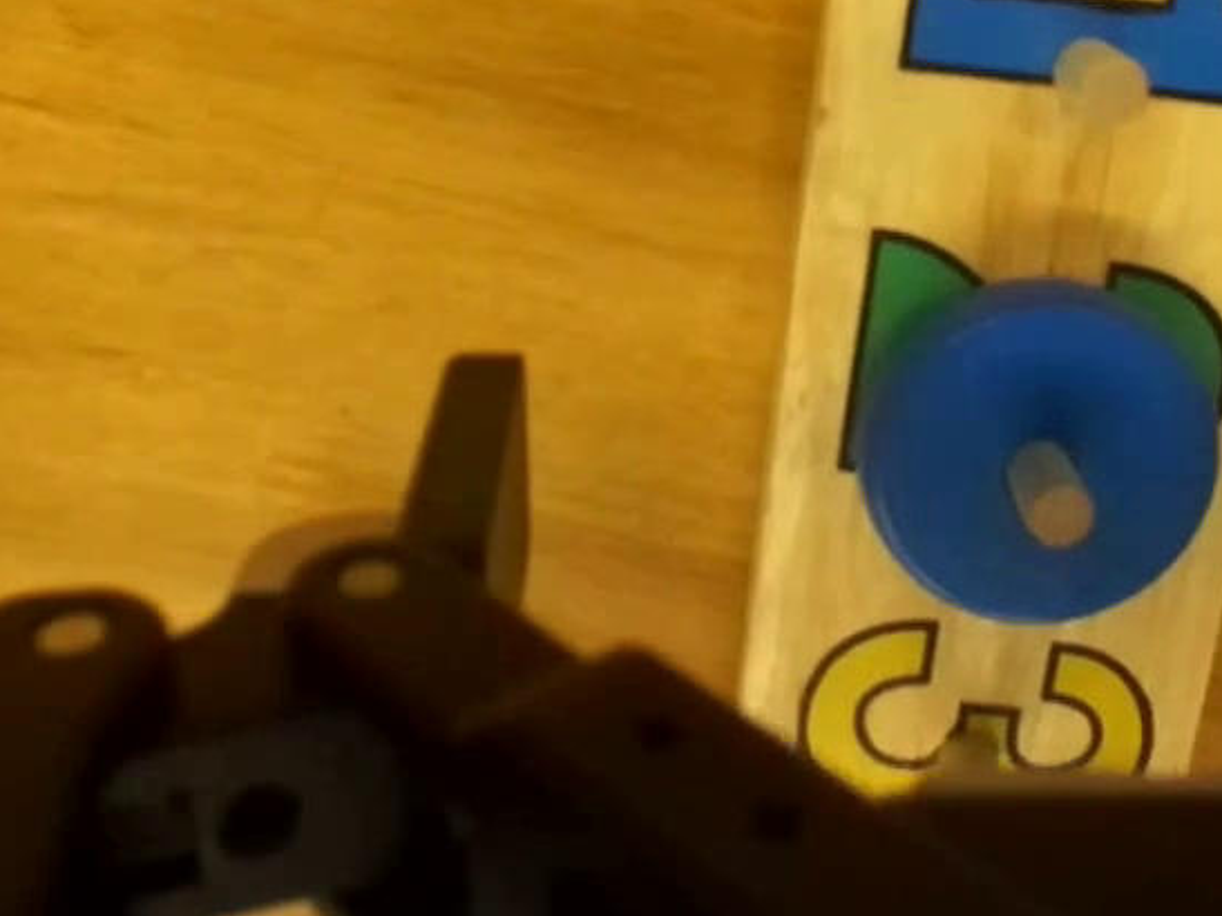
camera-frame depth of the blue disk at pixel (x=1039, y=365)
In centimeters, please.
17 centimeters
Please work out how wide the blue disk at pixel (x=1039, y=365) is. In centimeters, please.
4 centimeters
